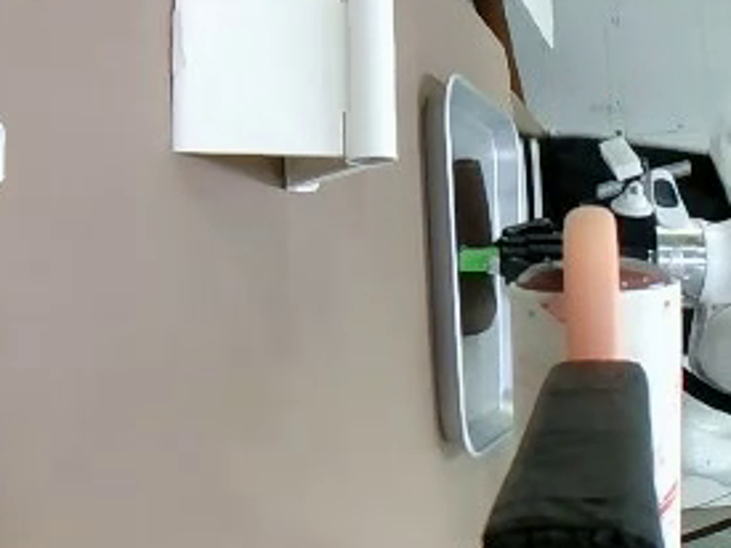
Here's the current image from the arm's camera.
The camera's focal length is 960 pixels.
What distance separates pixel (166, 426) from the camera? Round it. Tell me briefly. About 0.43m from the camera.
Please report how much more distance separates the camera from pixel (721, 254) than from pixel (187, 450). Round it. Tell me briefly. Something like 0.40m.
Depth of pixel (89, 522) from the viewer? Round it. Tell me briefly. Close to 0.37m.
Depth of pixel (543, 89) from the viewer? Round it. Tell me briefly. 4.40m, roughly.
